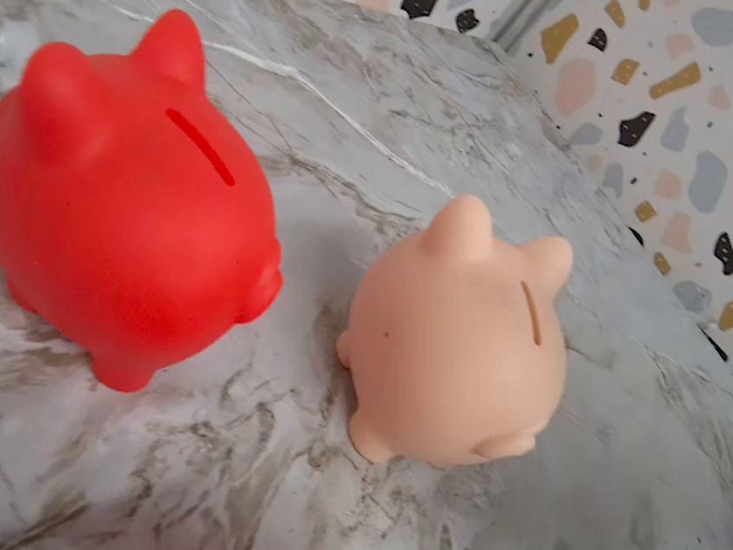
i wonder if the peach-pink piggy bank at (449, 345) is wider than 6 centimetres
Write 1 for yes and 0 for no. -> 1
